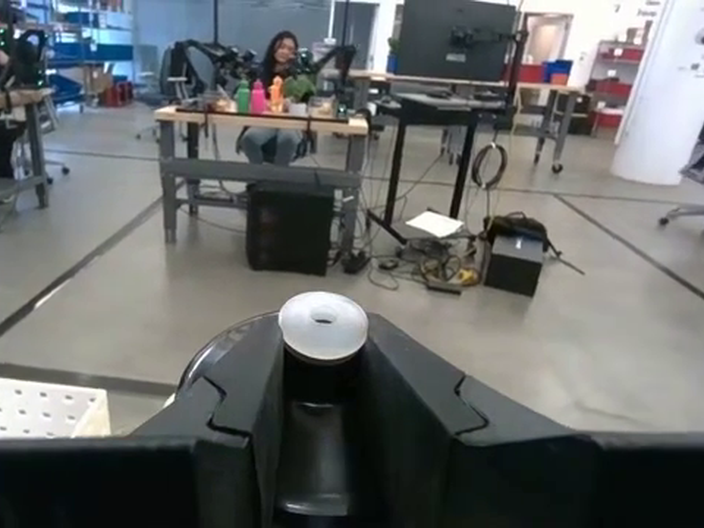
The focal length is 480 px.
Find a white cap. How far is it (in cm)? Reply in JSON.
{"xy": [323, 326], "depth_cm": 9.8}
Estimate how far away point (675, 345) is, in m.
2.382
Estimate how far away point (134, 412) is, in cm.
172.4
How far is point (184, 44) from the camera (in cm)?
329.1
